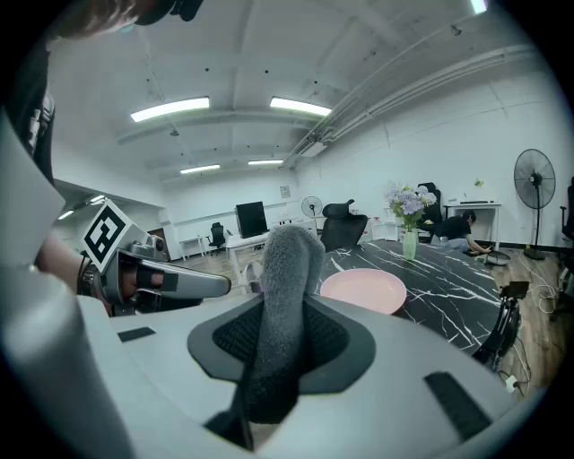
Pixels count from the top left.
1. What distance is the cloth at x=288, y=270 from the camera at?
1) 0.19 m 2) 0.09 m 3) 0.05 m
2) 0.09 m
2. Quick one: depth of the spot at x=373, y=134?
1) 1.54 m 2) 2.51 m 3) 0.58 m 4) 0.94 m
2) 2.51 m
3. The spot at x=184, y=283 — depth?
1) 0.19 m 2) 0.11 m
2) 0.11 m
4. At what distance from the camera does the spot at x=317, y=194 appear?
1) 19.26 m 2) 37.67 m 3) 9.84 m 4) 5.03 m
4) 5.03 m
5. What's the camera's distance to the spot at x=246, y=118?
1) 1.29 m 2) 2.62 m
2) 2.62 m
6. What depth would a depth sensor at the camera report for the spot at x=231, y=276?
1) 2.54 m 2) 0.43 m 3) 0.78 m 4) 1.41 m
1) 2.54 m
